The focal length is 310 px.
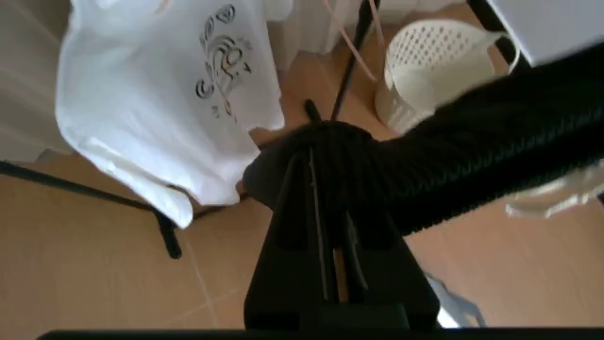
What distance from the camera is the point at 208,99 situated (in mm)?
520

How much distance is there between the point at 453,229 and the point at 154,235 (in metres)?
1.233

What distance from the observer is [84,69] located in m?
0.279

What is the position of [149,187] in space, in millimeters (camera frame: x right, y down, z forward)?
(-207, 26, 430)

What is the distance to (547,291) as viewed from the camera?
1.236 metres

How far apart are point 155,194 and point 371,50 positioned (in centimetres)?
130.9

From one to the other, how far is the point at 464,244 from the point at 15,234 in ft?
6.037

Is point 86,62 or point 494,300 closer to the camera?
point 86,62

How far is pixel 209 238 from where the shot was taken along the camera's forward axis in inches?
49.53

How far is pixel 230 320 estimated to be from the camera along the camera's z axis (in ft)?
3.874

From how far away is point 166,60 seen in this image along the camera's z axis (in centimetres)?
39.2

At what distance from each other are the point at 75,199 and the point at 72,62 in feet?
4.203

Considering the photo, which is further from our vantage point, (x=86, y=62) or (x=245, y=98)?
(x=245, y=98)

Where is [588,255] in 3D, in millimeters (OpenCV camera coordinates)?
(1200, 362, 1274)

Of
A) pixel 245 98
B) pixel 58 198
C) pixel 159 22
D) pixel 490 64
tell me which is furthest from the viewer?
pixel 58 198

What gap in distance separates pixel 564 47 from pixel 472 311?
1.083 m

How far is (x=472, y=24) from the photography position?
1511 mm

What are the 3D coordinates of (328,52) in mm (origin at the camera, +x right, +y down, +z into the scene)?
(138, -532, 1424)

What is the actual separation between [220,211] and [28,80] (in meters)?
0.731

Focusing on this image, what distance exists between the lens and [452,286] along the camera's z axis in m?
1.231

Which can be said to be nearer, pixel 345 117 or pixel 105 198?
pixel 105 198

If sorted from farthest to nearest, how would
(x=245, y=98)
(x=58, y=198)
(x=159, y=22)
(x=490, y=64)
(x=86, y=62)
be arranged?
(x=58, y=198), (x=490, y=64), (x=245, y=98), (x=159, y=22), (x=86, y=62)

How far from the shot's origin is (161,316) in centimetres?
118.3
